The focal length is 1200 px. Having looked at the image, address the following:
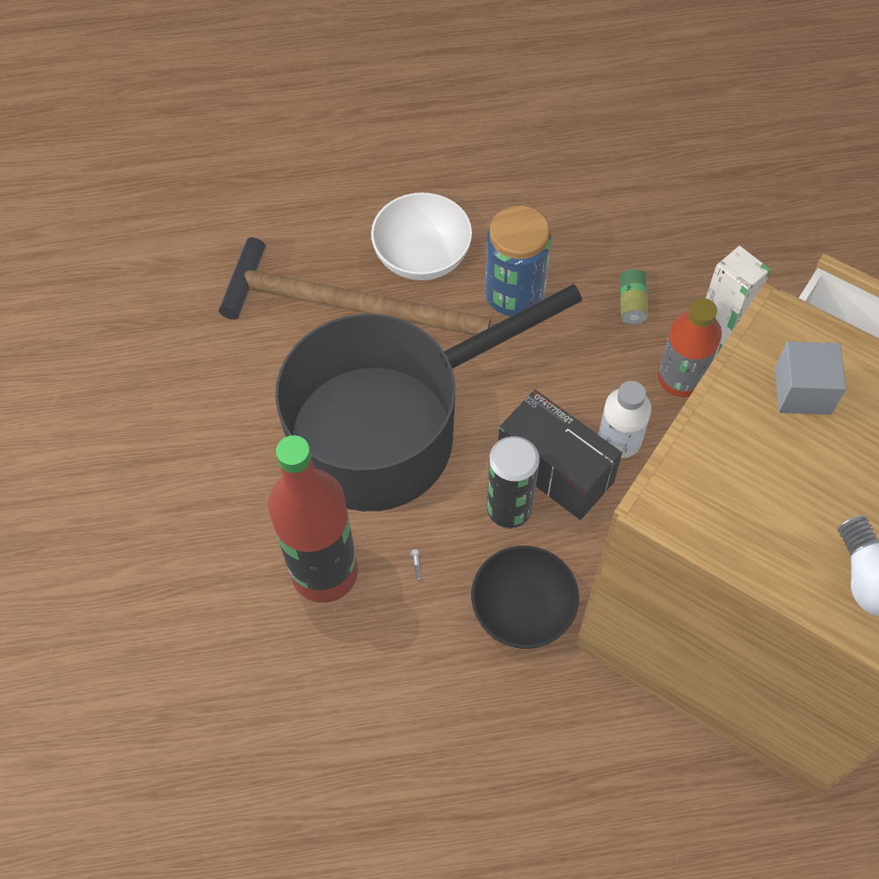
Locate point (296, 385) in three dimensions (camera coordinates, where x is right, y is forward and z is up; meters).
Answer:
(-0.167, 1.408, 0.063)

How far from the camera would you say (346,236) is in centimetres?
157.2

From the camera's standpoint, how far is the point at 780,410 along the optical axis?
1.04 metres

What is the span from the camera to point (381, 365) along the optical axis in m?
1.47

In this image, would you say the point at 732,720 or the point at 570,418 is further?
the point at 570,418

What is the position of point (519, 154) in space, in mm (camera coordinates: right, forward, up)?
(108, 1633, 387)

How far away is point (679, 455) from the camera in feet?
3.37

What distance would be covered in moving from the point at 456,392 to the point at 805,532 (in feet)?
1.85

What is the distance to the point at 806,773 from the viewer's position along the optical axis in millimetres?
1205

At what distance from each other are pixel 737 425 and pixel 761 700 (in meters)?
0.27

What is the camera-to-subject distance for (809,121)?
5.424 feet

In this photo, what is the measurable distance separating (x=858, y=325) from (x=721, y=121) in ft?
1.40

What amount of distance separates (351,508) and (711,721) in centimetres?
46.1

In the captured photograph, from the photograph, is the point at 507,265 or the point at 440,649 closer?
the point at 440,649

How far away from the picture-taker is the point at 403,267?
1542 mm

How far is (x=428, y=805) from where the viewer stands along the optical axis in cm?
123.7

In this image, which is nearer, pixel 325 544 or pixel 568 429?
pixel 325 544

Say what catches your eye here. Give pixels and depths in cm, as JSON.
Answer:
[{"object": "can", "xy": [512, 482], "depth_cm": 126.5}]
